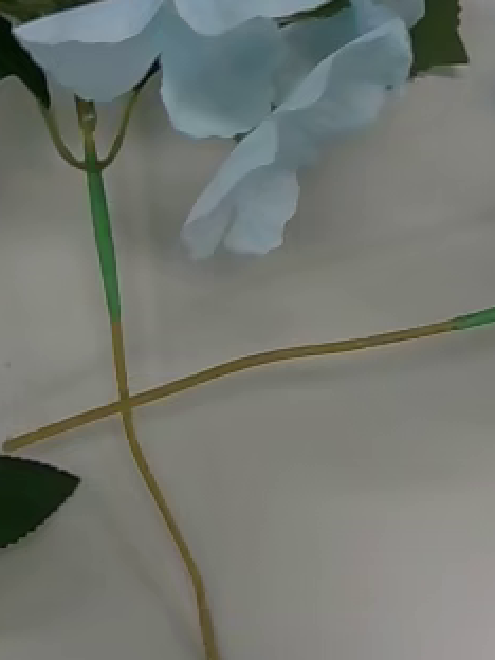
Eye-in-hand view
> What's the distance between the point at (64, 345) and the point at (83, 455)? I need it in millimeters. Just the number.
38
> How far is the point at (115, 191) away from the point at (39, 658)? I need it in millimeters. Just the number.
164
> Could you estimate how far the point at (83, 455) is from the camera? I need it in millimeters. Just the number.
275
